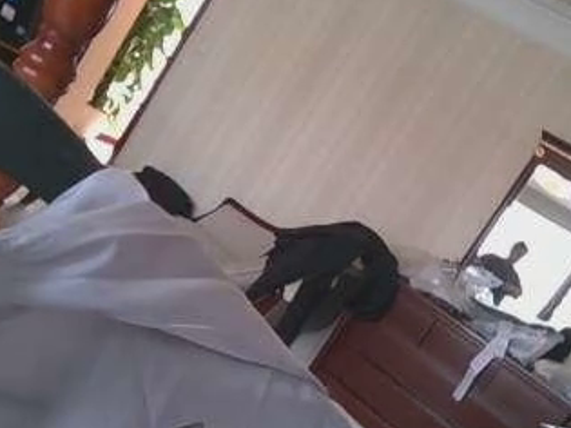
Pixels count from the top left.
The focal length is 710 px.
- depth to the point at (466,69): 3.955 meters
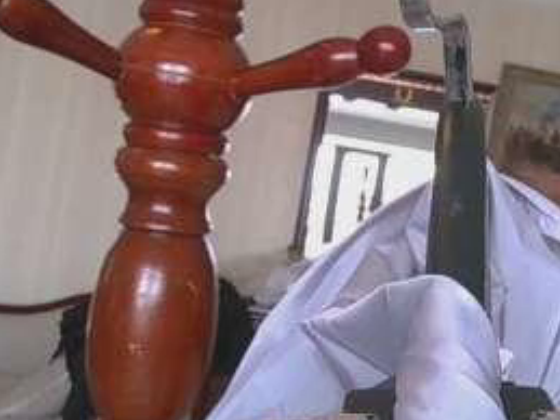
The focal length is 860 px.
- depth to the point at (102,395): 0.558 meters
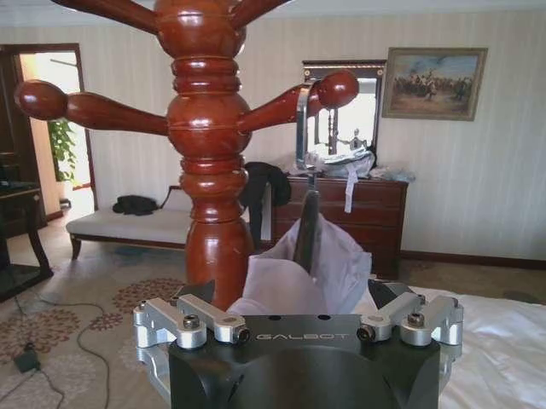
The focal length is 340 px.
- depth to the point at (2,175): 2.527 meters
